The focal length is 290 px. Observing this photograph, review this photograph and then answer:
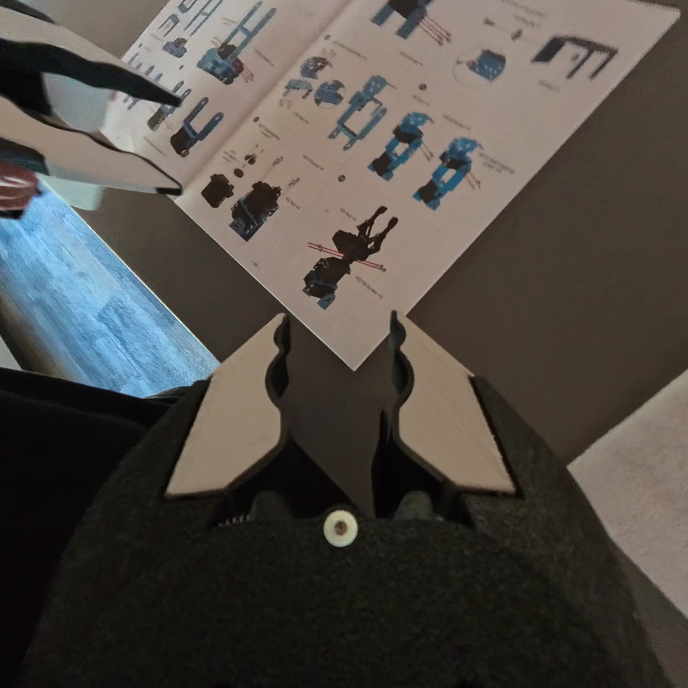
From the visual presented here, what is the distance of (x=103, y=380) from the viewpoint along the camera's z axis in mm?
1630

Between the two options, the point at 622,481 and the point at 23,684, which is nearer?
the point at 23,684

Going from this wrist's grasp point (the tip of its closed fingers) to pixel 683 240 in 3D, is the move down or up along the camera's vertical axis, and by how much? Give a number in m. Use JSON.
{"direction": "up", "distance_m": 0.037}

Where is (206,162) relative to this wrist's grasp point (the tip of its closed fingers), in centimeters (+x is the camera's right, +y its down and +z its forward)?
(-11.2, -13.4, 8.5)

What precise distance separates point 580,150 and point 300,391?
0.219 metres

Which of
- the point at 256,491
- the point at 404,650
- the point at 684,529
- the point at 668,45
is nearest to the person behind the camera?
the point at 404,650

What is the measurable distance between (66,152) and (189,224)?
7.9cm

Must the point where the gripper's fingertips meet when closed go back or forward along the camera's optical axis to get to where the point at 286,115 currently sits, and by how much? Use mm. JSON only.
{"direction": "forward", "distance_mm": 74}

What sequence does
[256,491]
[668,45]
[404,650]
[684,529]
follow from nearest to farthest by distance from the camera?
[404,650] < [256,491] < [684,529] < [668,45]

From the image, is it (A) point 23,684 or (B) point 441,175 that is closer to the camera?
(A) point 23,684

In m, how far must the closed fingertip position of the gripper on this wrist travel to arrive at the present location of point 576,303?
0.124

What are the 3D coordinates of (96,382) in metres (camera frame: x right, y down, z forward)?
(-1.405, 0.216, 1.637)

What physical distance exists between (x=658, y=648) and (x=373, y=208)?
0.254 m

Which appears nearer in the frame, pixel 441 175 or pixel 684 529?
pixel 684 529

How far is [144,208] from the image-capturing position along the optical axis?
0.813 feet

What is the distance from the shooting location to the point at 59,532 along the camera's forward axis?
0.484 feet

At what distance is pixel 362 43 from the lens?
0.222m

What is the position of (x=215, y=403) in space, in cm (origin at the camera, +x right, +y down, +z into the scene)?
(-3.7, 1.7, 8.3)

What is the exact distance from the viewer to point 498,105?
18.7 centimetres

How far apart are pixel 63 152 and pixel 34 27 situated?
8.0cm

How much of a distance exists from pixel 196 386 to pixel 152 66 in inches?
14.72

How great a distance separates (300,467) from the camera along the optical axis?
0.565 feet

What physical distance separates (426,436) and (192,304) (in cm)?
20.3

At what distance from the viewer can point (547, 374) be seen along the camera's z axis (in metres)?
0.149

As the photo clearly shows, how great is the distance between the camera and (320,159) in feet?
0.696

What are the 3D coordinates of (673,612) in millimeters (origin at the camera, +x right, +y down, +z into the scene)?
(136, 111, 119)

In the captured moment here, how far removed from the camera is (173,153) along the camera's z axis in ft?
0.814
